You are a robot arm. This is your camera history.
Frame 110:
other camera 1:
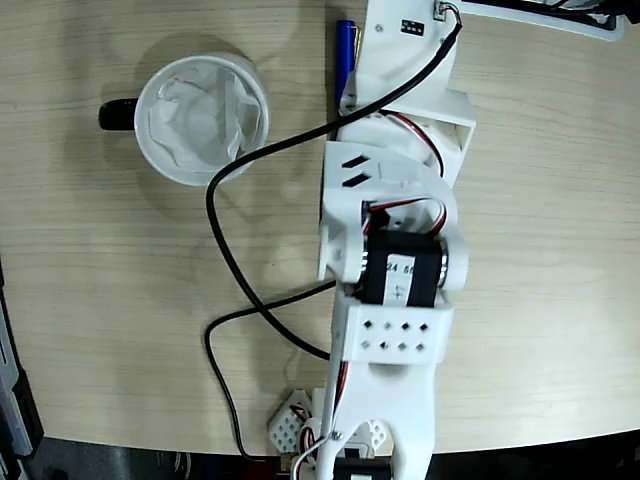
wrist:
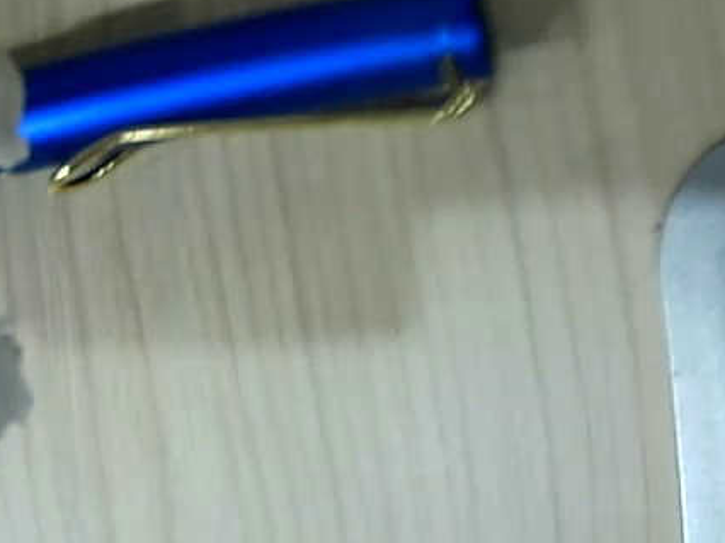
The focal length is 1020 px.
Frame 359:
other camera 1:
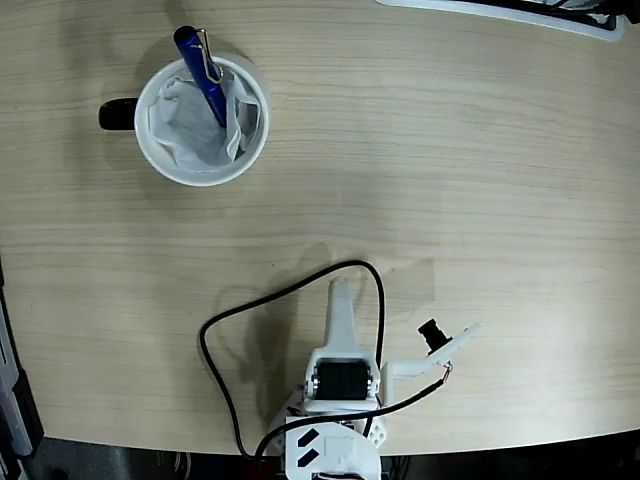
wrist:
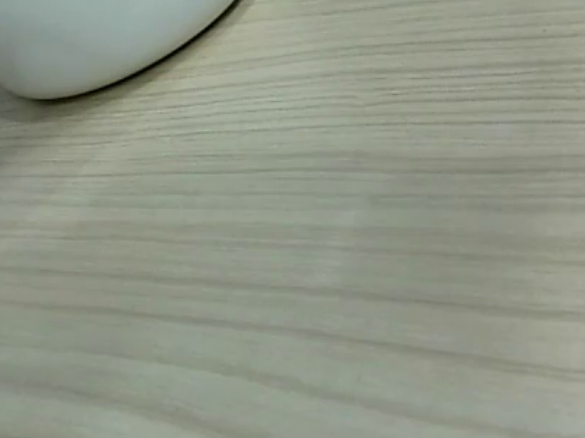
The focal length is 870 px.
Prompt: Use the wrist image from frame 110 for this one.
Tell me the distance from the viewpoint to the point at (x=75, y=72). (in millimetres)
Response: In camera coordinates, the point at (x=75, y=72) has a depth of 113 mm.

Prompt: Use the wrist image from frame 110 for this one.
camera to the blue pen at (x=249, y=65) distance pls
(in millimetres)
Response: The blue pen at (x=249, y=65) is at a depth of 107 mm.

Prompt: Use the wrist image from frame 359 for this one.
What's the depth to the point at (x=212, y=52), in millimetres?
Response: The estimated depth of the point at (x=212, y=52) from the camera is 183 mm.

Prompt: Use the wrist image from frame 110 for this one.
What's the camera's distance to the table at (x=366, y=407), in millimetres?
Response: The depth of the table at (x=366, y=407) is 109 mm.

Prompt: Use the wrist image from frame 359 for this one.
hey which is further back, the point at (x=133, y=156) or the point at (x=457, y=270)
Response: Of the point at (x=133, y=156) and the point at (x=457, y=270), the more remote from the camera is the point at (x=133, y=156).

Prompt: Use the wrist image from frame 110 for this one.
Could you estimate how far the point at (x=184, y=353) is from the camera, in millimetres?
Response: The point at (x=184, y=353) has a depth from the camera of 114 mm.

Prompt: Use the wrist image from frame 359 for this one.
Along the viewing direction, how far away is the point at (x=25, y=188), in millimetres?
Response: The point at (x=25, y=188) sits 174 mm from the camera.

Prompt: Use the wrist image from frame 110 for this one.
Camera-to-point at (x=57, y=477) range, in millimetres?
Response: The depth of the point at (x=57, y=477) is 119 mm.

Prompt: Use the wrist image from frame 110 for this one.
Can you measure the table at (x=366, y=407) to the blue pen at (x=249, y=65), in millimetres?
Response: Going straight from the table at (x=366, y=407) to the blue pen at (x=249, y=65) covers 39 mm.

